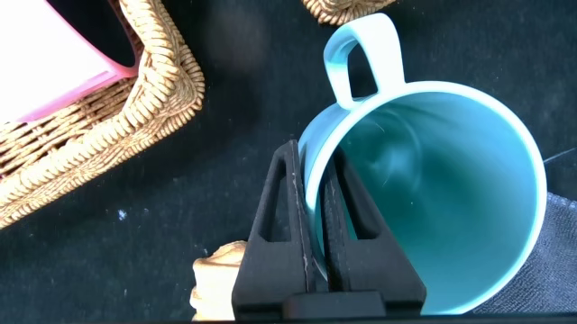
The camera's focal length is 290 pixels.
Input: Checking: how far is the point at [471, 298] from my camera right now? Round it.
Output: Approximately 4in.
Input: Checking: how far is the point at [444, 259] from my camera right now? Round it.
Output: Approximately 4in.
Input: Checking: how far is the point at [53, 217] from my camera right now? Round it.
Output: Approximately 7in.
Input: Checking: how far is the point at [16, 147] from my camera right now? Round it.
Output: Approximately 7in.
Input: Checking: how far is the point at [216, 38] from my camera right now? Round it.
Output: Approximately 7in.
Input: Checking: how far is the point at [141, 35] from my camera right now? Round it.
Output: Approximately 4in.
